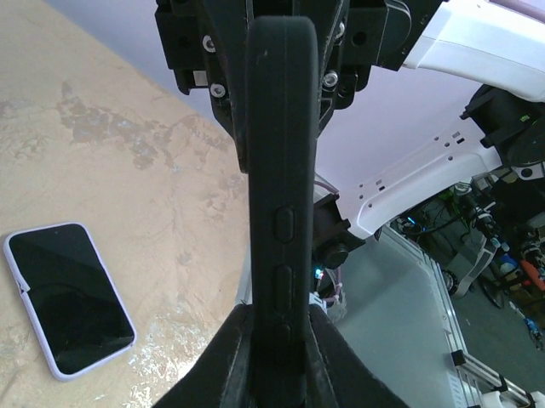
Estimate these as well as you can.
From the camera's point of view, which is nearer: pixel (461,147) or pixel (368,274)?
pixel (461,147)
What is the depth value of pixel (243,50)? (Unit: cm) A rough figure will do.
11
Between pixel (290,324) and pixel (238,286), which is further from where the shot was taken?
pixel (238,286)
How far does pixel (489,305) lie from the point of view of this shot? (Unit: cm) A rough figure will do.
321
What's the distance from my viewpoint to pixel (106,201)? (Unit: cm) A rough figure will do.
42
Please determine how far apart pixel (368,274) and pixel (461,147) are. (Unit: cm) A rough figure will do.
39
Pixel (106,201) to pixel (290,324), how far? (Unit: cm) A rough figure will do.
41
